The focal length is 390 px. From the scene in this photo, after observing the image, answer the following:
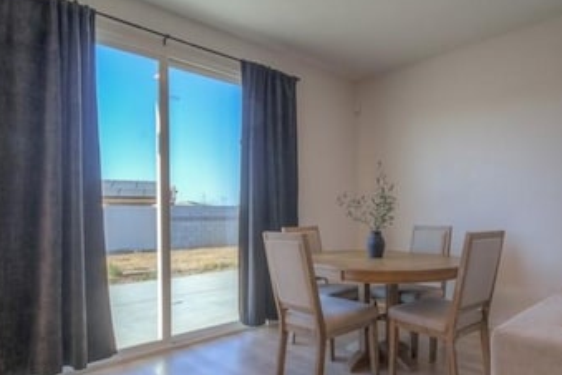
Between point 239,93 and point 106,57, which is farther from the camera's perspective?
point 239,93

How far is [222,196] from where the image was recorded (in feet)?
12.1

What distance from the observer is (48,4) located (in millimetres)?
2887

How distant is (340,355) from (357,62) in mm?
2868

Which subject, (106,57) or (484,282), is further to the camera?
(106,57)

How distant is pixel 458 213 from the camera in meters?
3.45

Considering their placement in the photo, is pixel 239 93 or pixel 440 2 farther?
pixel 239 93

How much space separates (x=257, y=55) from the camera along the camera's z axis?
3.89 m

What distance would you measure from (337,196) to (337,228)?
35cm

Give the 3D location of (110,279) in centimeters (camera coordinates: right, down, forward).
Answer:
(-110, 66, 302)

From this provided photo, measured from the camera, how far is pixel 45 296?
2.64m

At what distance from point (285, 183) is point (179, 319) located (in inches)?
58.3

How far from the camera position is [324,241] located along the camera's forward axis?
426 cm

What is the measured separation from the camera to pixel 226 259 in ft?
12.0

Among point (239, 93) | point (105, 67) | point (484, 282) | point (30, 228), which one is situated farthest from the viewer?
point (239, 93)

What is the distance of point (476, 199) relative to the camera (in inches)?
130

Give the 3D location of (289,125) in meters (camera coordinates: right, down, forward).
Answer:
(0.14, -0.57, 3.92)

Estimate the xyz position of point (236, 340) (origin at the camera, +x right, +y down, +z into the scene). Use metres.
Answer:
(-0.32, 1.29, 3.34)

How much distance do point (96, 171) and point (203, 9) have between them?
1.43 metres

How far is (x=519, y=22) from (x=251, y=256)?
298 cm

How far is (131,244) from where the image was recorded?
10.5ft

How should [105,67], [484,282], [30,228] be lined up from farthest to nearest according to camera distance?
[105,67] → [30,228] → [484,282]

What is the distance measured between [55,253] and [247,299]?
146 cm
